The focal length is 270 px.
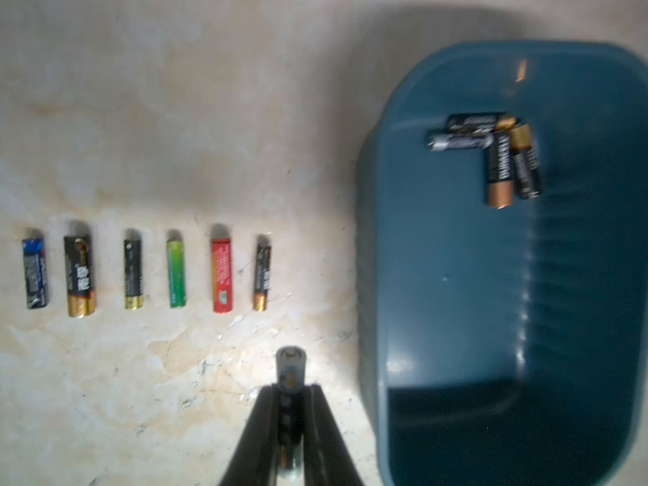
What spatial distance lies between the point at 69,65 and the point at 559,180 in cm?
33.0

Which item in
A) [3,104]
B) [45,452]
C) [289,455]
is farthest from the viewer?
[45,452]

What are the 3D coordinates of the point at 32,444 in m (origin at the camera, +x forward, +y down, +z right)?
(0.169, 0.132, -0.205)

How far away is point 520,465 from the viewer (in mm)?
198

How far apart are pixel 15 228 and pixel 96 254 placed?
0.05m

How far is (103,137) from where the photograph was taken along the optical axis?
0.16 meters

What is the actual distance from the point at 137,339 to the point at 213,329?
0.05 m

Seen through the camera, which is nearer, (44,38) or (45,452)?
(44,38)

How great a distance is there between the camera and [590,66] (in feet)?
0.50

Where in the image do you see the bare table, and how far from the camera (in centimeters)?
(108,399), 17.7 centimeters

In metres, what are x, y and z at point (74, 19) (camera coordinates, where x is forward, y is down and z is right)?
(0.151, -0.128, -0.152)

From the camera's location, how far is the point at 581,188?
0.640 ft

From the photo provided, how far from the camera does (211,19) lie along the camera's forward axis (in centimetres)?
16.7

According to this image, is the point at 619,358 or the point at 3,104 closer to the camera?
the point at 3,104

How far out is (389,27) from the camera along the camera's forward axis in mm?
192

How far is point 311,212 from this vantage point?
0.19 m

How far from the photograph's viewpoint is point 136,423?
0.601 feet

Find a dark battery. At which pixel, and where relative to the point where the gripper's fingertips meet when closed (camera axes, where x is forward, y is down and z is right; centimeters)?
(289, 365), offset (-1.1, -1.5, -0.1)

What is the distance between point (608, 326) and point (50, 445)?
377 mm
